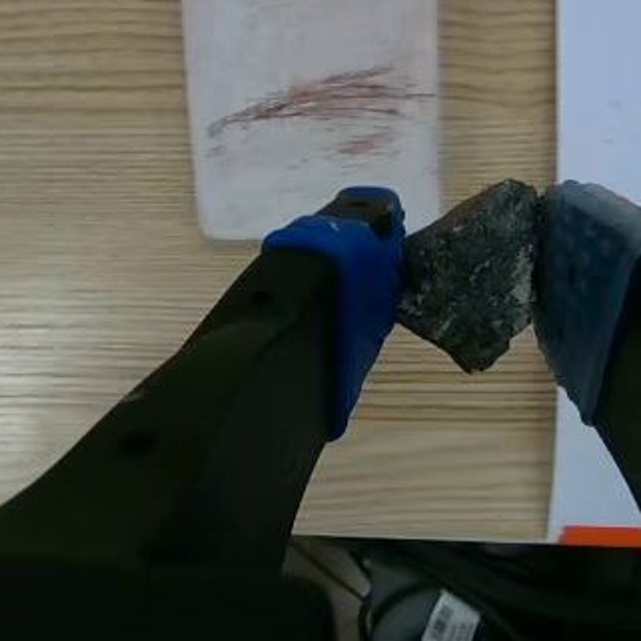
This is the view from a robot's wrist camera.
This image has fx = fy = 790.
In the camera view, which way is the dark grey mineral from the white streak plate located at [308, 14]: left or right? right
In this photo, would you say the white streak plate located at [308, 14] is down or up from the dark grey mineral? up
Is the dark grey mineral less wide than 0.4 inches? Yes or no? No
